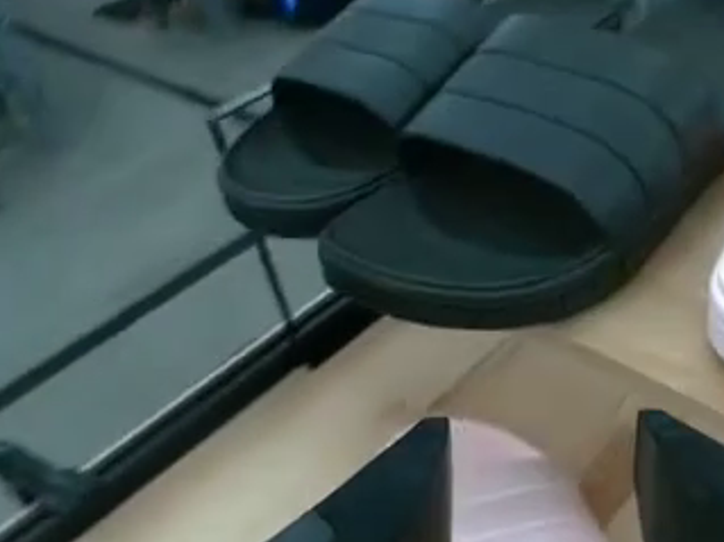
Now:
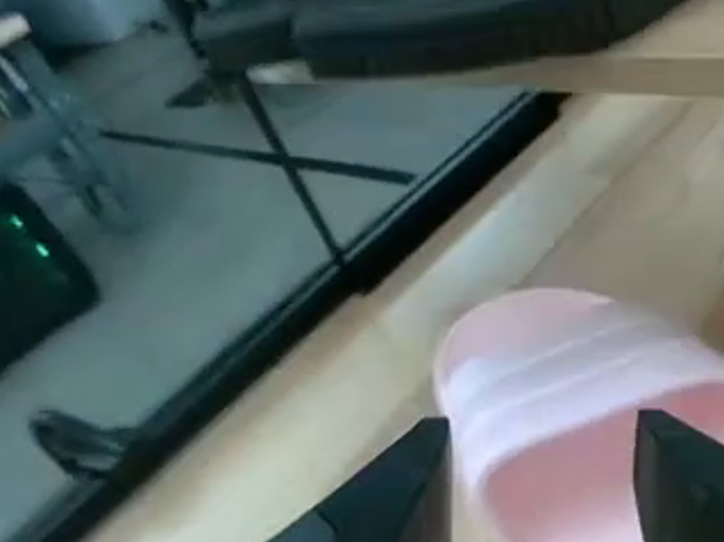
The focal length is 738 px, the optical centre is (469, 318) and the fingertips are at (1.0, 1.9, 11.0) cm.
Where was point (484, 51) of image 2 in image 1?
[459, 318]
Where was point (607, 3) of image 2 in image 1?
[562, 298]
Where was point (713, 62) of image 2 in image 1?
[628, 369]
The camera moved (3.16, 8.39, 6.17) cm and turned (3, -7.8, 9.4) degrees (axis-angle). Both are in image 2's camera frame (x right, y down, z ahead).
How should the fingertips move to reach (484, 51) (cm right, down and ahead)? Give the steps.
Match in image 1: (459, 318)
Lens distortion: small
Without the rotation = (459, 318) rotated by (-3, 7.8, -9.4) degrees = (563, 350)
Disparity in y = 350 - 51 = 299 px
Pixels from centre = 350 - 318 = 32 px
Depth = (focal length × move down - pixels from centre × move ahead) / disparity = (738 × 8.39 - 32 × 6.17) / 299 = (6191.82 - 197.44) / 299 = 5994.38 / 299 = 20.0 cm
Right of the camera = (x - centre x) × depth / focal length = (484 - 469) × 20.0 / 738 = 0.4 cm
Down from the camera = (y - centre y) × depth / focal length = (51 - 318) × 20.0 / 738 = -7.2 cm
Offset = (right, down, depth) - fingertips = (0.4, -7.2, 20.0) - (1.0, 1.9, 11.0) = (-0.6, -9.1, 9.0) cm
Between the fingers? no
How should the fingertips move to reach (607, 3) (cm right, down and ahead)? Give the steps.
Match in image 1: (562, 298)
Lens distortion: small
Without the rotation = (562, 298) rotated by (-3, 7.8, -9.4) degrees = (664, 313)
Disparity in y = 313 - 3 = 310 px
Pixels from centre = 313 - 318 = -5 px
Depth = (focal length × move down - pixels from centre × move ahead) / disparity = (738 × 8.39 - (-5) × 6.17) / 310 = (6191.82 - (-30.85)) / 310 = 6222.67 / 310 = 20.1 cm
Right of the camera = (x - centre x) × depth / focal length = (607 - 469) × 20.1 / 738 = 3.8 cm
Down from the camera = (y - centre y) × depth / focal length = (3 - 318) × 20.1 / 738 = -8.6 cm
Offset = (right, down, depth) - fingertips = (3.8, -8.6, 20.1) - (1.0, 1.9, 11.0) = (2.8, -10.5, 9.1) cm
Between the fingers? no
